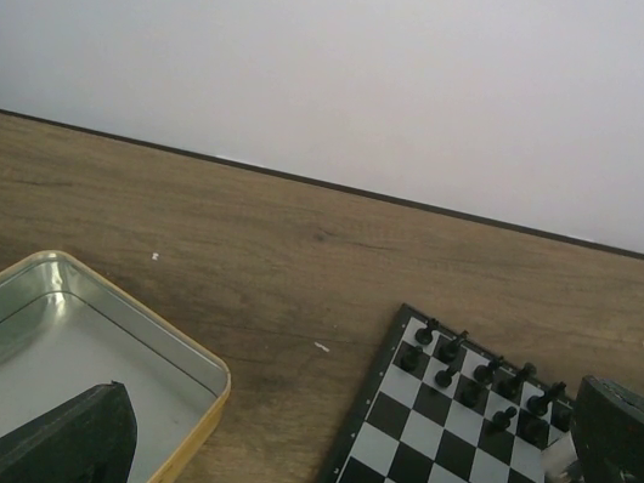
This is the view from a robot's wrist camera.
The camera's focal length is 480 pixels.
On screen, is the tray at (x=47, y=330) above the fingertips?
Yes.
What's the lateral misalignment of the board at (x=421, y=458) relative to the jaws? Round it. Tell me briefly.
Roughly 6 cm to the right for the board at (x=421, y=458).
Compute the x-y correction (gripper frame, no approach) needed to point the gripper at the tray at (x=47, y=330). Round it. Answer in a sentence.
In the end effector's frame, pointing the fingers straight at the tray at (x=47, y=330) calls for a shift of 24 cm to the left and 15 cm down.
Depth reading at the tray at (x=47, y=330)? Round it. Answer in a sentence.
It's roughly 38 cm from the lens.
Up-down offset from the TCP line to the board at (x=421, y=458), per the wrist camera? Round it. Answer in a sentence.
Nudge it 25 cm down.
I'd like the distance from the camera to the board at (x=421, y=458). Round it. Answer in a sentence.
That's 38 cm.
